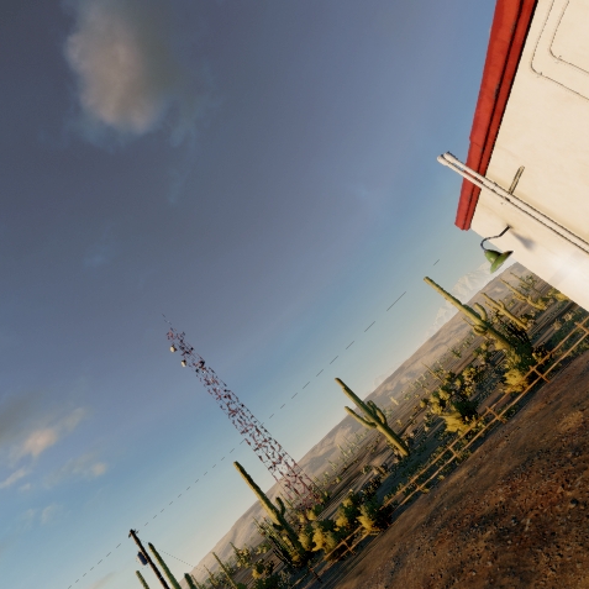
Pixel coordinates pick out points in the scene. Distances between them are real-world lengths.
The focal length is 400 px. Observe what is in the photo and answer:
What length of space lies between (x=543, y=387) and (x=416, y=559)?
10.4m

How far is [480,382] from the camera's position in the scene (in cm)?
3934

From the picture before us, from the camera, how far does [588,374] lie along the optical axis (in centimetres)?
1378

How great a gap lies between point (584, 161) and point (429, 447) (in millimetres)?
32206

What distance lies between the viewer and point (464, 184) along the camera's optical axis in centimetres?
598

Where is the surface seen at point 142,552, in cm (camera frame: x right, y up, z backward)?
(-886, -1507, -2202)

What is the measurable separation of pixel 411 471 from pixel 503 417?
35.4 feet

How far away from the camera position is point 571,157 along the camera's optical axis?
4.02 meters

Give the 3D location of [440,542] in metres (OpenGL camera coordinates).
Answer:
(4.20, -7.22, -11.40)

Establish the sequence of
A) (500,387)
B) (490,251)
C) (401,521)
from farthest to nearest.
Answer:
(500,387), (401,521), (490,251)

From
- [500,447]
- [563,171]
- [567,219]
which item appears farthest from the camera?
[500,447]

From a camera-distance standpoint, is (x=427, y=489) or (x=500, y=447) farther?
(x=427, y=489)

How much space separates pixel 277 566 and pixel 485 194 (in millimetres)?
57656

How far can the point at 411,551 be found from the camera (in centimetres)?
1291

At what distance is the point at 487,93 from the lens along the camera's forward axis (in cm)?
399

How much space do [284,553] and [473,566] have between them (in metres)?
26.1

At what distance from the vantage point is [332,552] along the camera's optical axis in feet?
68.0

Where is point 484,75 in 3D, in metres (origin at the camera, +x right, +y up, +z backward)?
(1.75, 2.00, -3.82)

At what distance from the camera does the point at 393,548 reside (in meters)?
15.1

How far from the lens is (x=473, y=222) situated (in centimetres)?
719

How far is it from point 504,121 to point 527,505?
8.80 metres

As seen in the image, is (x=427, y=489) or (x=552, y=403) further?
(x=427, y=489)

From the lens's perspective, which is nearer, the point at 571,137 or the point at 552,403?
the point at 571,137
